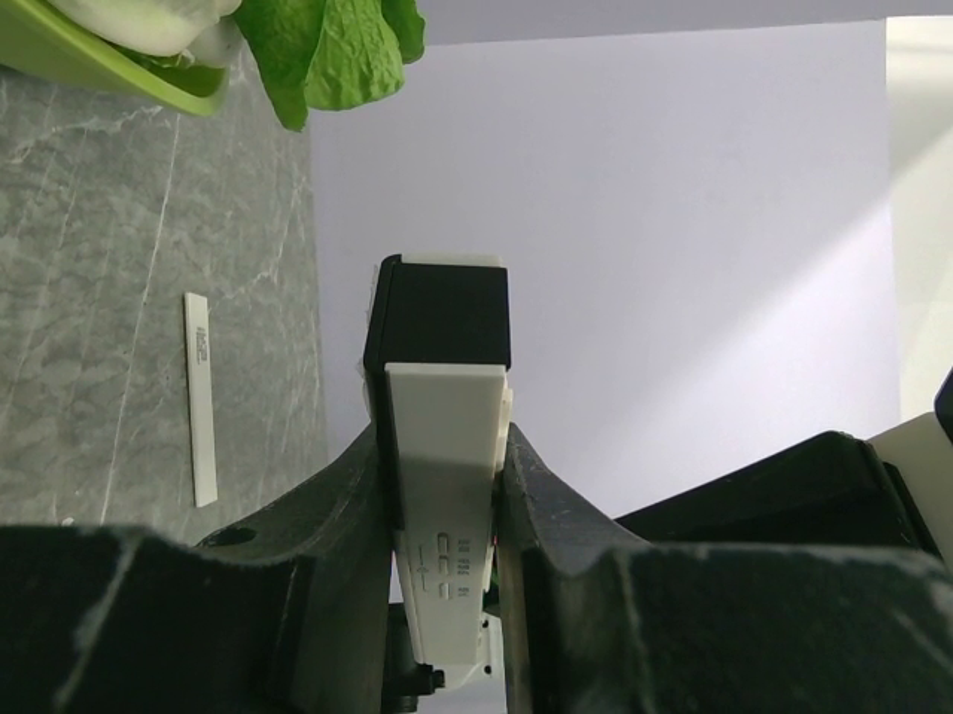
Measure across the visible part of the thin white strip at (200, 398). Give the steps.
True span ≈ 15.1 cm
Endpoints: (195, 294), (206, 504)
Span in pixels = √((206 − 195)² + (504 − 294)²) = 210 px
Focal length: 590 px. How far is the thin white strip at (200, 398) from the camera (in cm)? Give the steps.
Distance from the camera = focal length × true span ÷ span in pixels = 590 × 15.1 ÷ 210 = 42.4 cm
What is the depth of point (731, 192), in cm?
84.6
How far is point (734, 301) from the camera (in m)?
0.834
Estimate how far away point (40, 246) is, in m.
0.273
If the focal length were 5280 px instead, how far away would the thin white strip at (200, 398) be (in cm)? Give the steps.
Distance from the camera = focal length × true span ÷ span in pixels = 5280 × 15.1 ÷ 210 = 379.7 cm
